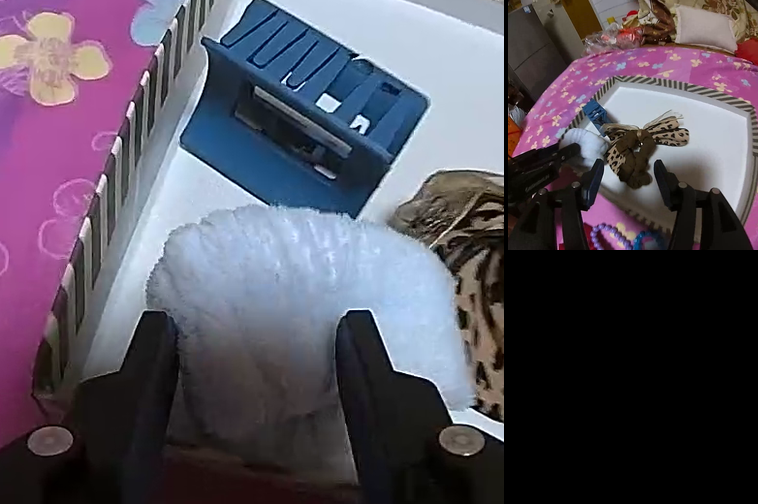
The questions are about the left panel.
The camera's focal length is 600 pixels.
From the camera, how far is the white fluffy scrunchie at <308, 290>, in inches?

5.0 inches.

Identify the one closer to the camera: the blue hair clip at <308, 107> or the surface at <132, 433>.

The surface at <132, 433>.

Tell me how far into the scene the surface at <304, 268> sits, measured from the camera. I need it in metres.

0.129 metres.

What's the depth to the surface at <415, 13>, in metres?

0.257 metres.

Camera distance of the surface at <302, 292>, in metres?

0.128 metres.

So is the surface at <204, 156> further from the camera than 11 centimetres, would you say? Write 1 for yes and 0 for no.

1

